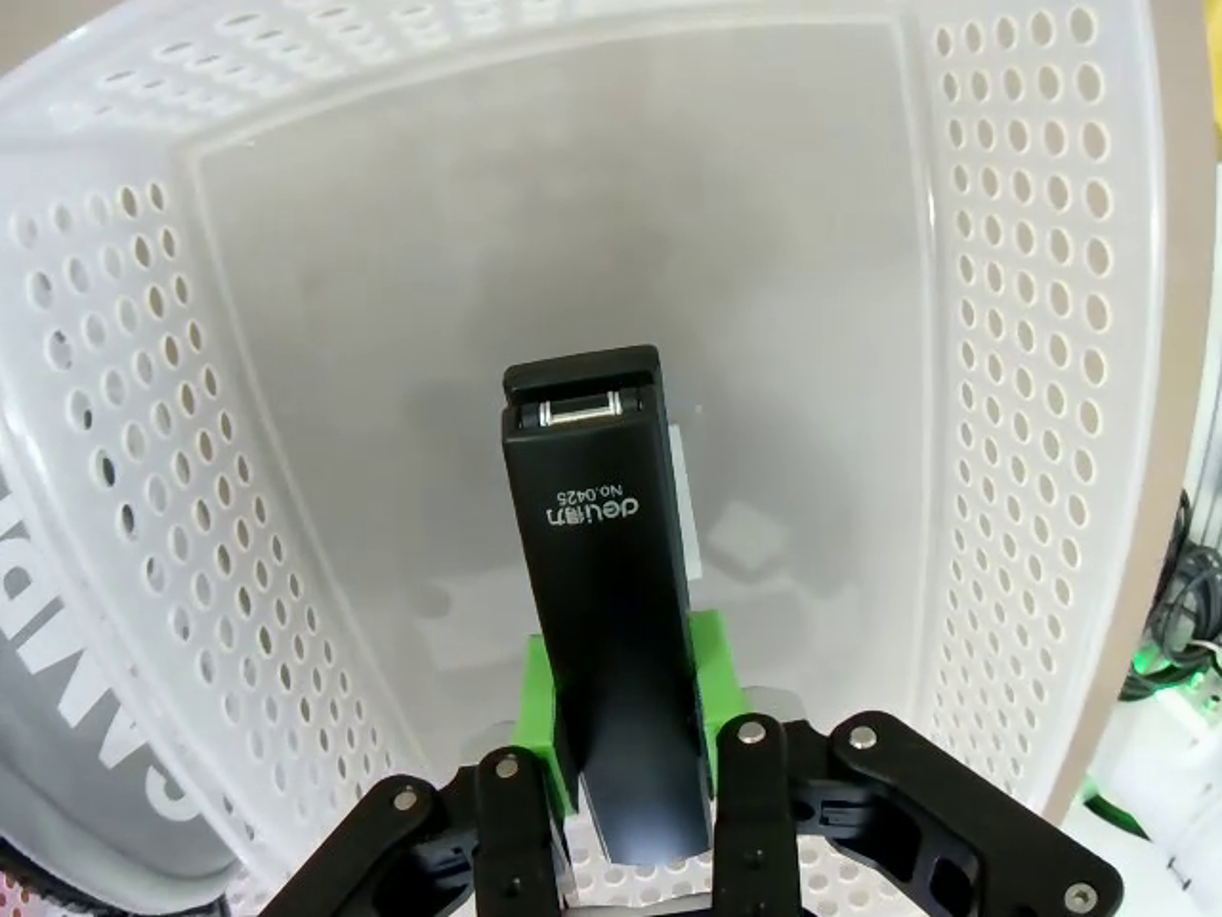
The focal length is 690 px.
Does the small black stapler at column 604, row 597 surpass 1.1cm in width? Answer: Yes
